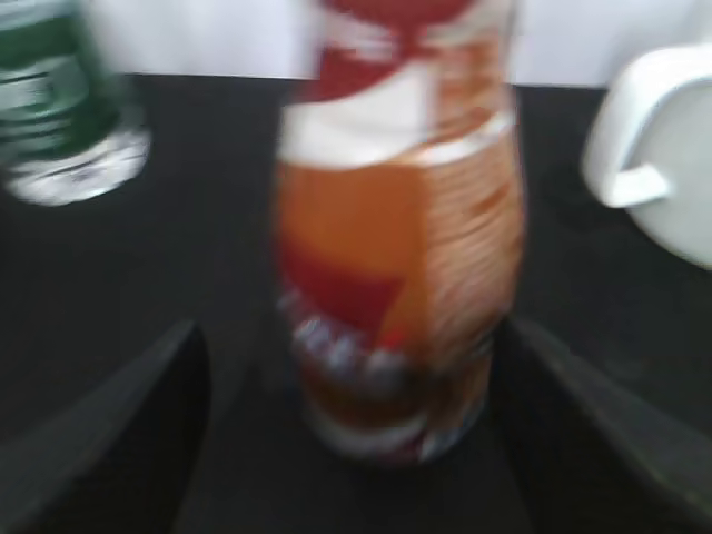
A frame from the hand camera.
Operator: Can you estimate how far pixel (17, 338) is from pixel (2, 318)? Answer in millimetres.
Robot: 11
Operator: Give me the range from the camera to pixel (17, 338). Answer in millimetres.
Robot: 174
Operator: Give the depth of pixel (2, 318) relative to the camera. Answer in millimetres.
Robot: 180
